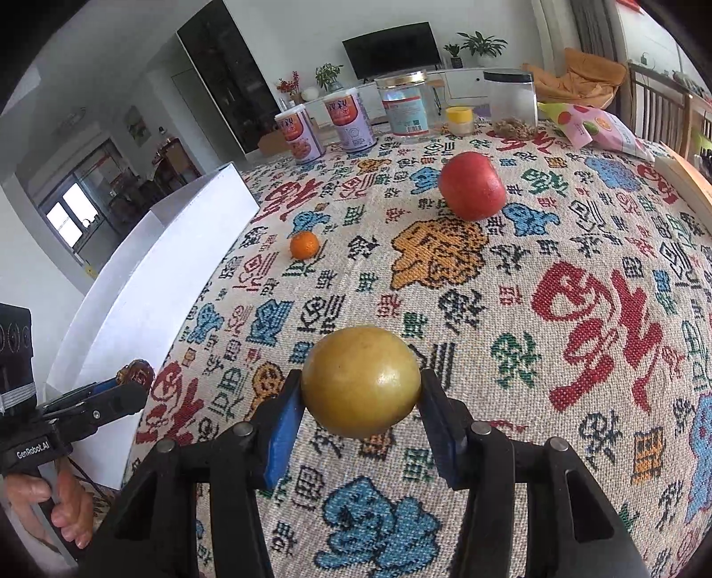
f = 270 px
1. distance camera the spot at (187, 291)
Use cm. Digits only.
30.9
2. Range to the spot at (561, 342)? Use cm. Digits only.
14.7
3. The spot at (284, 349) and the spot at (227, 281): how much farther off is the second one? Use cm. Digits only.
9.6
4. I'm checking: the spot at (191, 265) further than 54 centimeters from the camera?
no
